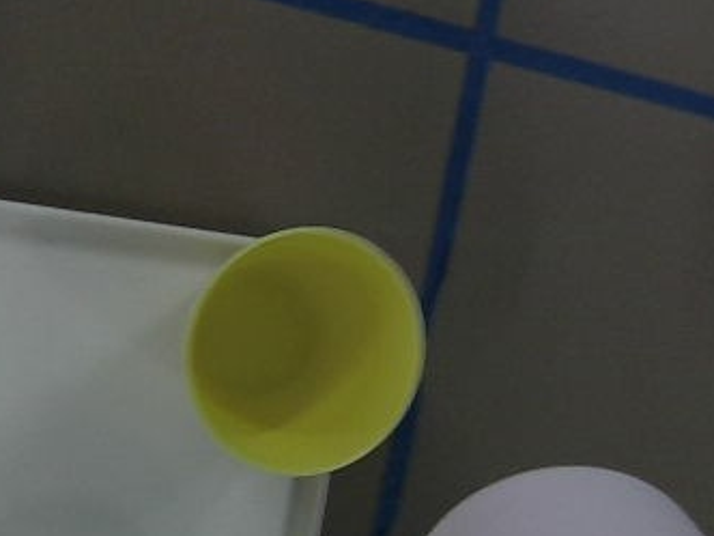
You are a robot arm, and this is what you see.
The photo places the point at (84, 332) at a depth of 36.9 cm.
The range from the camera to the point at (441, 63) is 41.6 cm.
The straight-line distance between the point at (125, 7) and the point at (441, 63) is 12.7 cm.
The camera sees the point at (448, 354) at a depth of 41.6 cm.
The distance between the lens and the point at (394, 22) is 41.0 cm.
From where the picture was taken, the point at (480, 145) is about 42.1 cm away.
